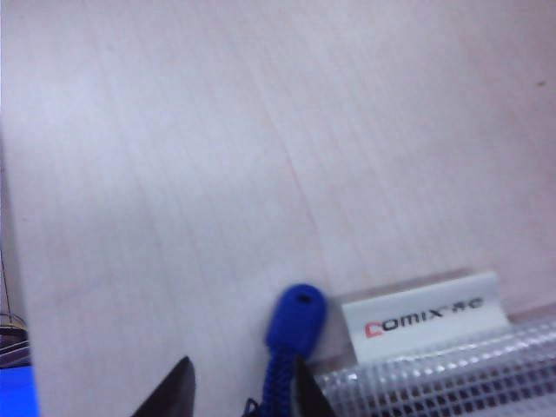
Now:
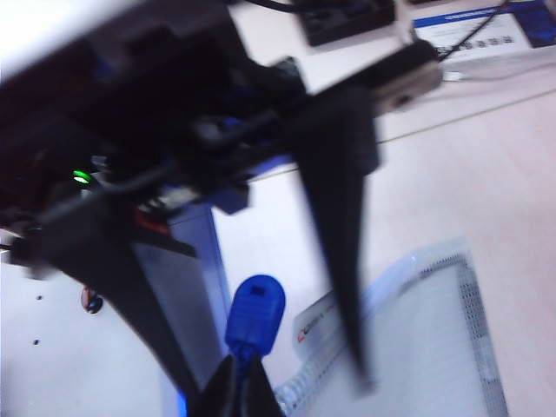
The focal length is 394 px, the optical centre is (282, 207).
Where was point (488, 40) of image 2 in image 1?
out of view
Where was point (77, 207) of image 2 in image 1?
moved
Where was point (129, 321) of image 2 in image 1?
moved
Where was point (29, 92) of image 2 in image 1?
moved
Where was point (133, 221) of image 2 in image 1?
moved
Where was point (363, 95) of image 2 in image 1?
moved
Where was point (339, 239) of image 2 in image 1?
moved
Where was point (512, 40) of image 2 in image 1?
out of view
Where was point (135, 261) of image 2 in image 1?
moved
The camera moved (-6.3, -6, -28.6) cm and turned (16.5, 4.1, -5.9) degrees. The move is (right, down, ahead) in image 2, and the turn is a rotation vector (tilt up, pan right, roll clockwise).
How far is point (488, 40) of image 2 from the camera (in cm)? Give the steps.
Same point in image 1: out of view, so can't triangulate
Depth ~ 53.1 cm
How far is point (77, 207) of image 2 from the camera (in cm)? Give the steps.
Same point in image 1: it moved, so can't triangulate
Depth ~ 12.8 cm
